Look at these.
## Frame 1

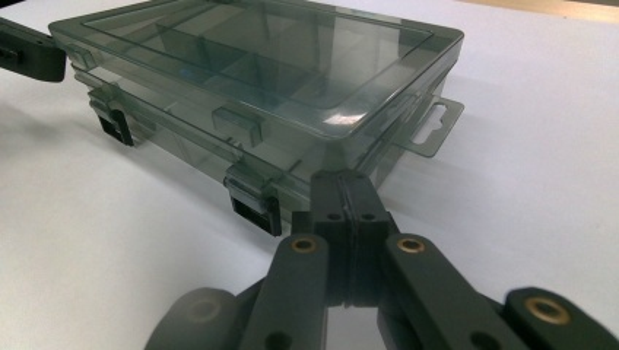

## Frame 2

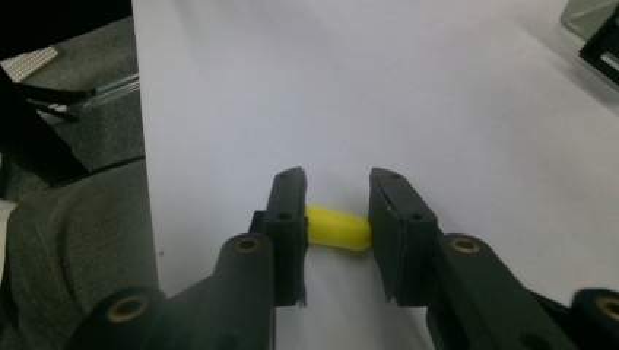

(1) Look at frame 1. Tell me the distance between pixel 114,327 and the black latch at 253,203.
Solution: approximately 7.4 centimetres
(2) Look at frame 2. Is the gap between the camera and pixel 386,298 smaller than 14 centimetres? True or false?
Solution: true
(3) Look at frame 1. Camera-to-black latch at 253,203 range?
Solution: approximately 12.1 centimetres
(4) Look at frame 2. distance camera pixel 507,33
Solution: approximately 14.8 centimetres
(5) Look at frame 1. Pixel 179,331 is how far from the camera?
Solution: approximately 5.0 centimetres
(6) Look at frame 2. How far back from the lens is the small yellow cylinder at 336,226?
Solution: approximately 8.8 centimetres
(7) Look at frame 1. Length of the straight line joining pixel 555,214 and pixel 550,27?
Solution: approximately 20.6 centimetres
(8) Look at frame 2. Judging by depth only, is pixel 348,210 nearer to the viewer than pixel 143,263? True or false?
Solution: true
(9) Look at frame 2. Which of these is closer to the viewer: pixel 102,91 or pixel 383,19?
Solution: pixel 383,19
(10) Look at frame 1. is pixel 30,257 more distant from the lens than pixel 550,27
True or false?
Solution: false
